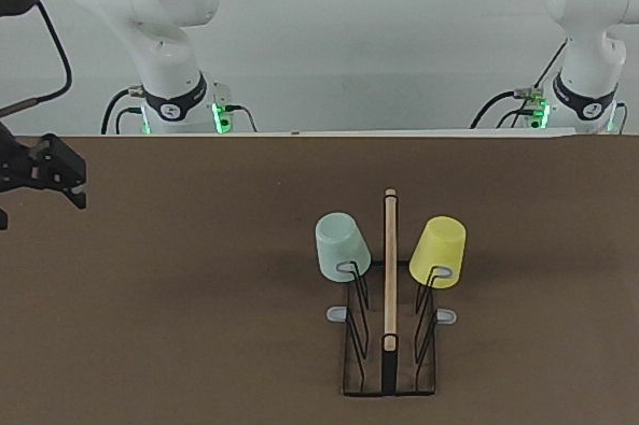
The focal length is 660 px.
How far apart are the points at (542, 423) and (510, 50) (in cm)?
124.5
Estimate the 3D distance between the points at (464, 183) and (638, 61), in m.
1.029
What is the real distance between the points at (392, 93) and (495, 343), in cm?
115.3
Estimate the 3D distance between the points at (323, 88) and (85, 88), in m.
0.675
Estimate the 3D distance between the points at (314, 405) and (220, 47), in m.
1.225
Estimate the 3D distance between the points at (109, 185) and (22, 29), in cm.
86.7
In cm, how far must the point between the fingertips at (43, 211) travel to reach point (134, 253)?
33.1
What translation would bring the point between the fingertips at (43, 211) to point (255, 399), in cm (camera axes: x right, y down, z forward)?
20.5, 25.3, 18.7
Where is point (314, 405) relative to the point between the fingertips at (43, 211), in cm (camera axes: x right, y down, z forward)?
28.8, 26.0, 18.4
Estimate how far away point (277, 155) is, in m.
1.218
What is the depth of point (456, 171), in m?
1.203
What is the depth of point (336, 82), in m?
1.920
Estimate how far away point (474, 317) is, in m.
1.020
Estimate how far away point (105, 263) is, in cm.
107.1
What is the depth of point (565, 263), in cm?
108.8
